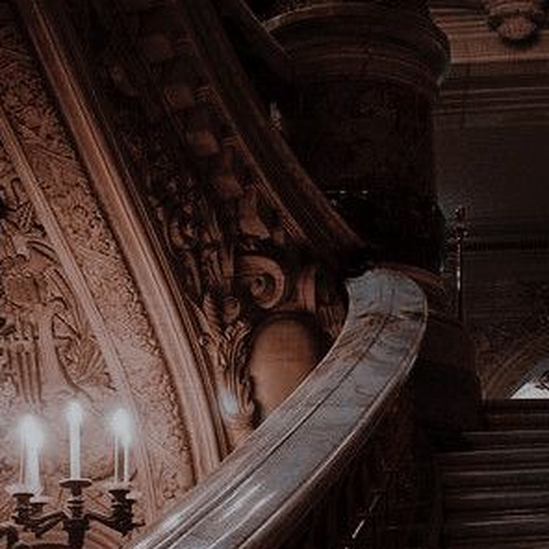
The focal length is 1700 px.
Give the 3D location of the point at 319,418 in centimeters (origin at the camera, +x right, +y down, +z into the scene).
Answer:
(11, 36, 433)

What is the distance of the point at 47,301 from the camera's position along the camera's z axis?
713cm

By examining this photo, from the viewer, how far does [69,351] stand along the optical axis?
7.17m

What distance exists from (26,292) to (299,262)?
1231 mm

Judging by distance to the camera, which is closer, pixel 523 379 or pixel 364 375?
pixel 364 375

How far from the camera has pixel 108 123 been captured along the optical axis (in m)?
6.56

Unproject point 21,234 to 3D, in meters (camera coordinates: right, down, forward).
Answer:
(-1.05, -0.16, 7.04)

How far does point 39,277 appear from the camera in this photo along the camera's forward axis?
7093 mm

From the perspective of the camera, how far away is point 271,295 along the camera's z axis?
263 inches

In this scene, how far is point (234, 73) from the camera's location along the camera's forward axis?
6366mm

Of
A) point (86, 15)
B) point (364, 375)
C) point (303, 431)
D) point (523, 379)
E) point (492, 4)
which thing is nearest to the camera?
point (303, 431)

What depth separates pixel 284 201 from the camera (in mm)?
6556

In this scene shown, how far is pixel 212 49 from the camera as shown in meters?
6.31

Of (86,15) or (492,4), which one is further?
(492,4)

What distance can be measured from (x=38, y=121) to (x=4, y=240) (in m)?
0.63

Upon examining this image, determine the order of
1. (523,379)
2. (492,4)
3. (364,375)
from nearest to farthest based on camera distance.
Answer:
(364,375) < (492,4) < (523,379)

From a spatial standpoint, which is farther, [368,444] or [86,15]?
[86,15]

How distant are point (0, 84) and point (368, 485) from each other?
279 centimetres

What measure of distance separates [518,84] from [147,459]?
864 cm

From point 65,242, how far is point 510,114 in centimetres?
907

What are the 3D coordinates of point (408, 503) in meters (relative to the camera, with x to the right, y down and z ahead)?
(0.41, 0.69, 5.25)

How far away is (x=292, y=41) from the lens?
753 cm

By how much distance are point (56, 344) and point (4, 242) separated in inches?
19.0
